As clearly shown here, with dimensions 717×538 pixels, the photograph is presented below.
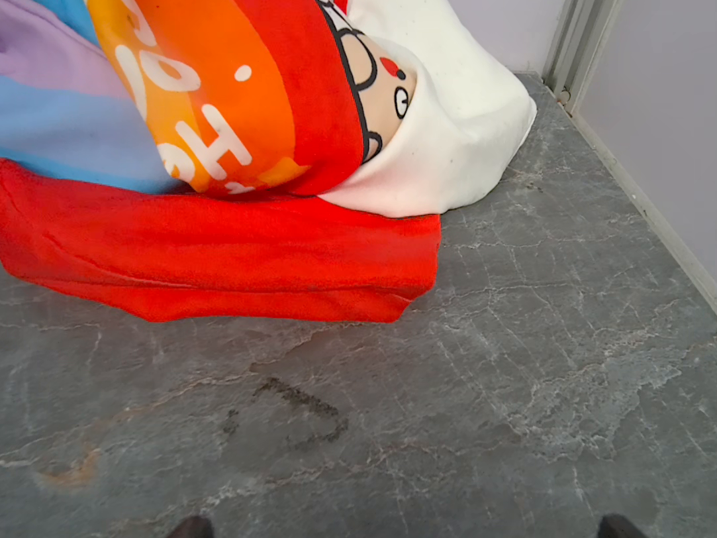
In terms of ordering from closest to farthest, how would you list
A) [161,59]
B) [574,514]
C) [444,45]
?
[574,514] < [161,59] < [444,45]

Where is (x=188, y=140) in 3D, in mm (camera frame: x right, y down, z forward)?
(-67, -48, 189)

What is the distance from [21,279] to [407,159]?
19.4 cm

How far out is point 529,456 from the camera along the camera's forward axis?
6.87 inches

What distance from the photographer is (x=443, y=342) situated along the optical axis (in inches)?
8.29

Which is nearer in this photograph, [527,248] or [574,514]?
[574,514]

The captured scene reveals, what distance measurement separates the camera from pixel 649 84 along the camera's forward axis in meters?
0.333

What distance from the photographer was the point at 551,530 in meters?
0.156

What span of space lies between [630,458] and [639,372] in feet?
0.148

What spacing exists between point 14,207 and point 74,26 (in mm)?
80

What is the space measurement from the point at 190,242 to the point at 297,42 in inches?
3.72

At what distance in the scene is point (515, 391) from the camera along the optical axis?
0.194m

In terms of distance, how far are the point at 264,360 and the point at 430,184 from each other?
0.412ft

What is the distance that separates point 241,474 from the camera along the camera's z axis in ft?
0.557

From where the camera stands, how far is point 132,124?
0.656ft

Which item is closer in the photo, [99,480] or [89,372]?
[99,480]

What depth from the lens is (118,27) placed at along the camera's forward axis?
190mm

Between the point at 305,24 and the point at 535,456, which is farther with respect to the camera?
the point at 305,24

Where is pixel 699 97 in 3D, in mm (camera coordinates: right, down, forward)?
(238, -111, 290)

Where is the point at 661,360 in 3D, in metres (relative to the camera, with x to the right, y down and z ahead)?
(0.152, 0.043, 0.206)

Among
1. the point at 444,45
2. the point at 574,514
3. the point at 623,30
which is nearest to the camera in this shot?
the point at 574,514

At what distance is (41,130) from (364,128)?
13.6 cm

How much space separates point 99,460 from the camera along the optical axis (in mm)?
173
